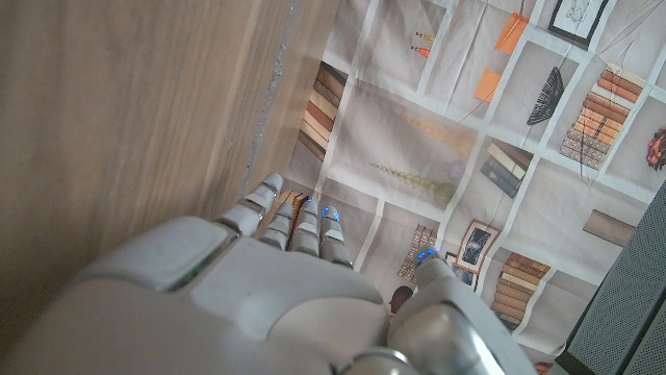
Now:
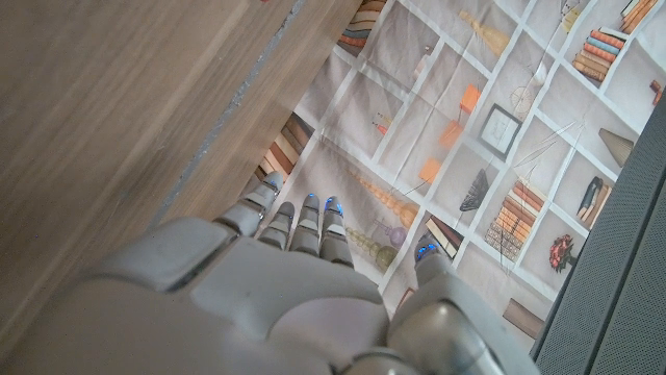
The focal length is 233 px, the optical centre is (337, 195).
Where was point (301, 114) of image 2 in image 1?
[330, 60]
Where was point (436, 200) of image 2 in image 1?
[498, 120]
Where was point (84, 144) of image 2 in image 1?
[178, 167]
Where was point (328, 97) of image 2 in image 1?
[356, 31]
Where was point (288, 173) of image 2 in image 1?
[329, 131]
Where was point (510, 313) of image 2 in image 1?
[592, 224]
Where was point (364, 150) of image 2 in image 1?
[407, 83]
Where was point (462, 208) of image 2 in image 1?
[530, 122]
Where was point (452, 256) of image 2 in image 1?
[520, 179]
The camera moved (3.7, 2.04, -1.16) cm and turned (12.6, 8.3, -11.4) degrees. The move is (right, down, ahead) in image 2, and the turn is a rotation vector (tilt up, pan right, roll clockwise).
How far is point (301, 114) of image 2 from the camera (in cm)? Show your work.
Same point in image 1: (330, 60)
Lens distortion: small, but non-square pixels can throw off triangulation
Estimated depth ≈ 53.8 cm
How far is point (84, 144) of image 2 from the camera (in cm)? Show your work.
Same point in image 1: (178, 167)
Lens distortion: small
With the camera's turn undone = (178, 167) rotated by (-12.6, -8.3, 11.4) degrees = (131, 180)
Parallax in x = 131 - 84 = 47 px
Pixels from centre = 131 - 337 = -206 px
Depth = (focal length × move right - pixels from centre × move ahead) / parallax = (233 × 3.7 - (-206) × (-1.16)) / 47 = (862.1 - 238.96) / 47 = 623.14 / 47 = 13.3 cm
